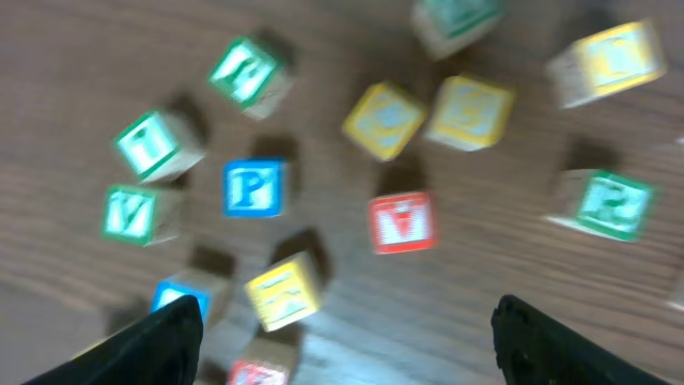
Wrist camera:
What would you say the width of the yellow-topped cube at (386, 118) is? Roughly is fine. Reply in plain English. The physical width of the yellow-topped cube at (386, 118) comes out to 3cm.
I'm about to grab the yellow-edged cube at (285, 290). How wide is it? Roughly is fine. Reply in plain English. Measured across, the yellow-edged cube at (285, 290) comes to 4cm.
